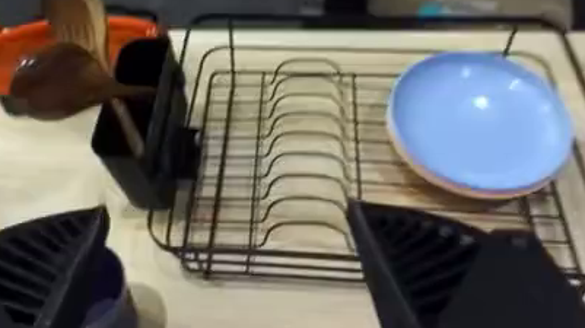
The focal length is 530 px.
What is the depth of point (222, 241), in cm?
54.6
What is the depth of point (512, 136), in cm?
55.2
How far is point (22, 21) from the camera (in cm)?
143.3
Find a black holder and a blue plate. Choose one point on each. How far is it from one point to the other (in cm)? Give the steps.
Black holder: at (139, 114), depth ≈ 54.3 cm
Blue plate: at (477, 126), depth ≈ 56.5 cm
Difference across the image ≈ 35.5 cm
Depth difference = 56.5 - 54.3 = 2.2 cm
Distance = sqrt(difference across the image^2 + depth difference^2) = sqrt(35.5^2 + 2.2^2) = 35.6 cm
